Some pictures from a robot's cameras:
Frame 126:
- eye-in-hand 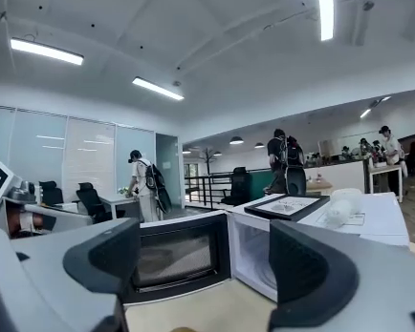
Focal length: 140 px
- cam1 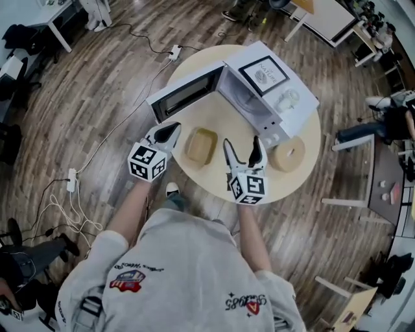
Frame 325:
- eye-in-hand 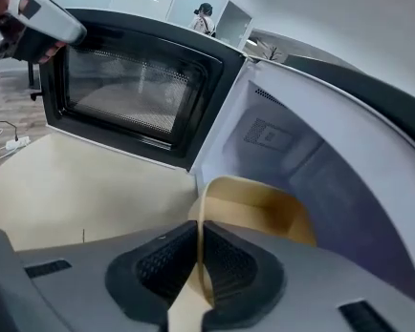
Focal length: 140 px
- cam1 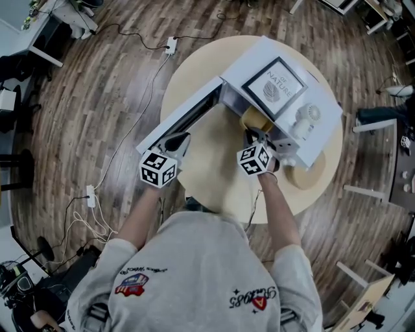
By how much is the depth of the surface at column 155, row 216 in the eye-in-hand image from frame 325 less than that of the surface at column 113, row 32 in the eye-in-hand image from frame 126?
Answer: 5.0ft
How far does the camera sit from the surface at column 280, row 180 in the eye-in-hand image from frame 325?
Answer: around 1.2ft
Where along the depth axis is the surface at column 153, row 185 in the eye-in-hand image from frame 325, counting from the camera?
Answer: around 0.9ft
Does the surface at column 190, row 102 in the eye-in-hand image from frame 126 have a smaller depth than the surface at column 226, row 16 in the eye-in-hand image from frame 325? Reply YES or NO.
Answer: NO
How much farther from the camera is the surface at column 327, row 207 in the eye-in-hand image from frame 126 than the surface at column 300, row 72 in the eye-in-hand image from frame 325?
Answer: 0.7ft
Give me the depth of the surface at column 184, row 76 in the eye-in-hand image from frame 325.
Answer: around 0.6ft
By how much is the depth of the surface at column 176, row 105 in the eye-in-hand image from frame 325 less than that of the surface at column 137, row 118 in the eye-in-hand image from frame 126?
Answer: 11.2ft
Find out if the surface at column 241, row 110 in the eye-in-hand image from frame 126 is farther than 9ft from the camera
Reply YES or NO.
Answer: YES
